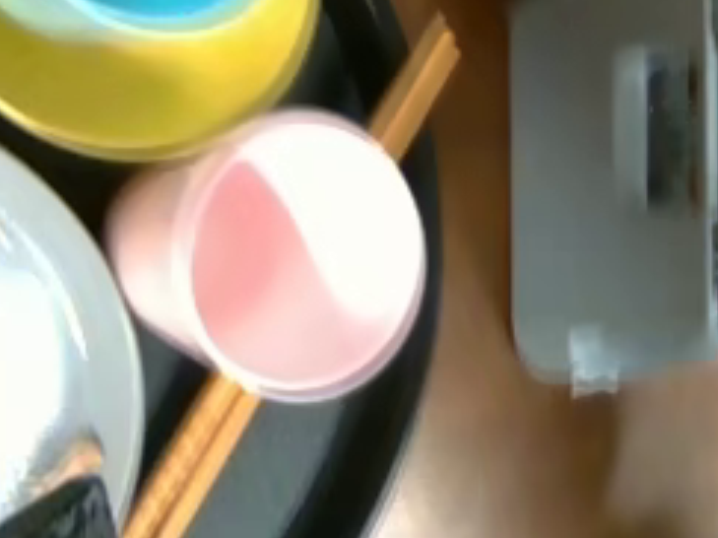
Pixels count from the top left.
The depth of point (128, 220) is 12 inches.
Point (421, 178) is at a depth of 15 inches.
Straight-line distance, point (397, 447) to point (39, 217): 6 inches.
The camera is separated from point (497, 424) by 17 inches.
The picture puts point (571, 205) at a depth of 16 inches.
